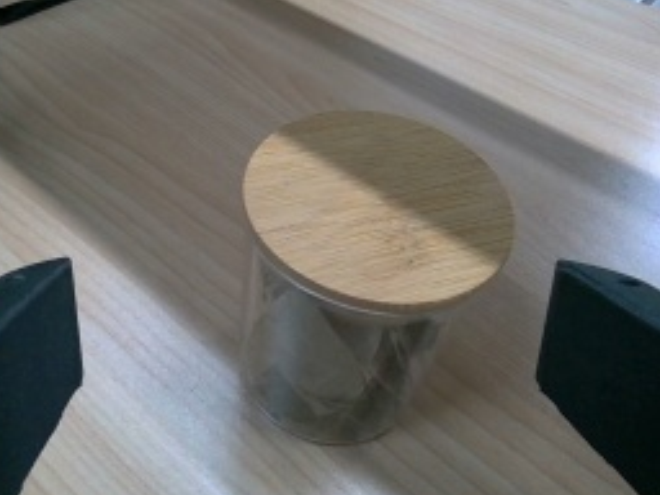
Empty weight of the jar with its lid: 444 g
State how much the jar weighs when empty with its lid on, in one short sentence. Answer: The empty jar with its lid weighs 444 g.
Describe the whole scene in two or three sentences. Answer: A clear cylindrical jar with a round, light wooden lid stands on a pale wood-grain surface. Bands of light and shadow fall across the surface and the lid. Two dark gripper fingers reach in from the left and right edges.
How far from the camera would you say the lidded jar at column 359, row 282 is, in cm? Reply in plain English. Answer: Its depth is about 12.4 cm.
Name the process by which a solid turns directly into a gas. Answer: Sublimation
Checking: how far is point column 331, row 32 from my camera right now, in cm? Reply in plain English. Answer: About 36.0 cm.
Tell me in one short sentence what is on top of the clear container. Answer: A round wooden lid is on top of the clear container.
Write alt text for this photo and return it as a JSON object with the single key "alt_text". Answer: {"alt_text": "A clear jar with a round wooden lid on a wood-grain surface, between two dark gripper fingers."}
